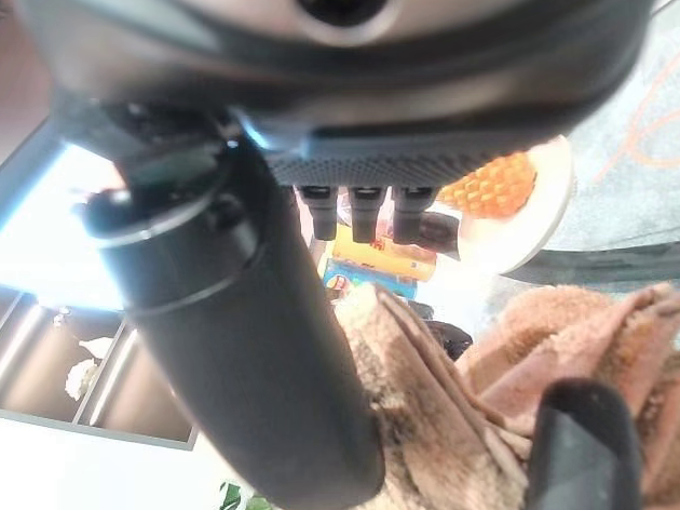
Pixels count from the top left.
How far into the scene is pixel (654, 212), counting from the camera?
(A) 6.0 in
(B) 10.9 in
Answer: (B) 10.9 in
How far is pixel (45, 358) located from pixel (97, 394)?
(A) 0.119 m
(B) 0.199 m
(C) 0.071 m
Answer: (B) 0.199 m
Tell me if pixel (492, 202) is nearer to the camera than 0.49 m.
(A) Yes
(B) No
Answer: (A) Yes
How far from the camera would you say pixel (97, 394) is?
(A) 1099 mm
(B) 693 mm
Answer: (A) 1099 mm
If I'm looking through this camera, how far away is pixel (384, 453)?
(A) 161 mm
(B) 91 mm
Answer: (B) 91 mm
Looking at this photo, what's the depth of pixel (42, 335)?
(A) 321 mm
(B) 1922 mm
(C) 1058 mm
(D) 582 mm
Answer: (C) 1058 mm
